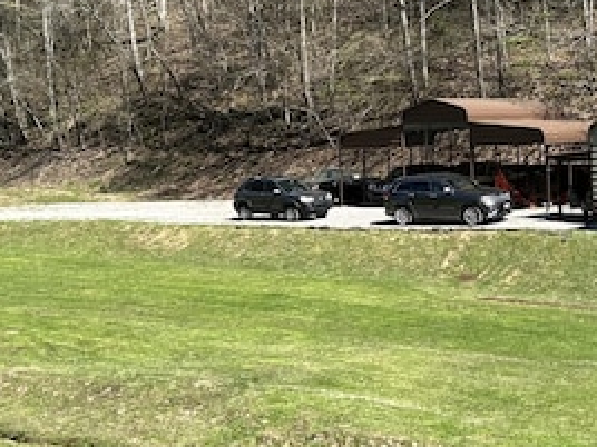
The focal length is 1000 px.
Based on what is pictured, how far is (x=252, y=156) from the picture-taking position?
5384 centimetres

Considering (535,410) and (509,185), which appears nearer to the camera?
(535,410)

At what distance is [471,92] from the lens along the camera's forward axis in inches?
1998

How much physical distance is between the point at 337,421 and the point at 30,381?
5515 mm

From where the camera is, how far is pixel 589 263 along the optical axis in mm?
28439

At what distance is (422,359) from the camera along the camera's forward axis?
62.2 feet

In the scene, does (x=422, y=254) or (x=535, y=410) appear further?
(x=422, y=254)

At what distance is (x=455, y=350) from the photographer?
20.6 m

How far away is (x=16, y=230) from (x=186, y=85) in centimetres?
2252

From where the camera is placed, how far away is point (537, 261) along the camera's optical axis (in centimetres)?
2935

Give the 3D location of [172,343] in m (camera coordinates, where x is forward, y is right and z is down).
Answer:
(20.55, -2.45, 2.36)

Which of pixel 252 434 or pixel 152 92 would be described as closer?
pixel 252 434

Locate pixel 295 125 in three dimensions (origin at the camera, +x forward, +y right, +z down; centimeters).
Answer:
(5395, -13, -529)

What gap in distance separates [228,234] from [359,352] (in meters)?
17.5

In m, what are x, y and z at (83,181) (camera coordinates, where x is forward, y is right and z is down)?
(58.25, -11.97, -2.47)

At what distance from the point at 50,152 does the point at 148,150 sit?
787cm

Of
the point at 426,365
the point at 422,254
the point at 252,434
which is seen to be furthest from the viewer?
the point at 422,254

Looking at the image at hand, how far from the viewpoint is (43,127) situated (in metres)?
65.1

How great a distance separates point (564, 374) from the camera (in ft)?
58.0

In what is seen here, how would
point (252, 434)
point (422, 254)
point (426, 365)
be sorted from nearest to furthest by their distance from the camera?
point (252, 434) → point (426, 365) → point (422, 254)

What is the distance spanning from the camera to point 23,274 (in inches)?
1259

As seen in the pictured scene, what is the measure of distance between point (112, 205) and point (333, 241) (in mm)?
18260

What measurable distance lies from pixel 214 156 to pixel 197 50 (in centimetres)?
1169
